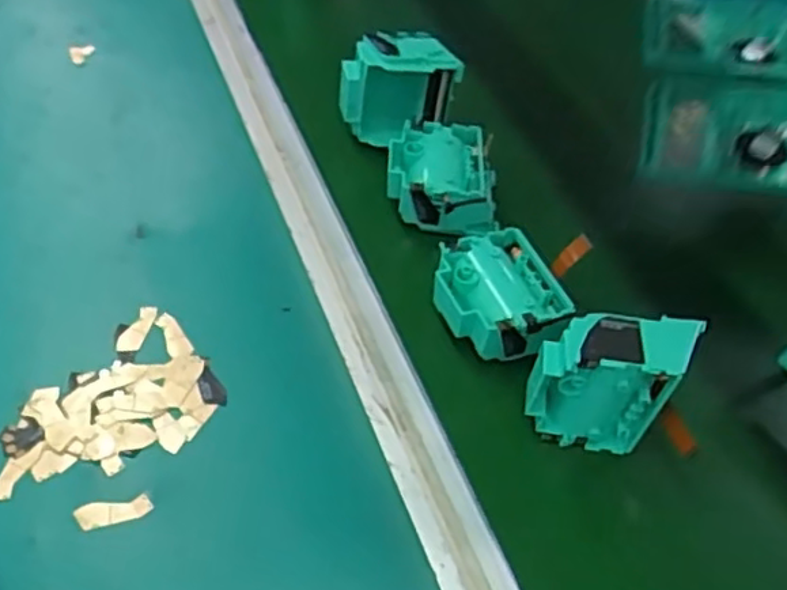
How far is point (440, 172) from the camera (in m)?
0.511
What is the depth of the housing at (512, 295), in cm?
46.4
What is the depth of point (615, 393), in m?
0.392
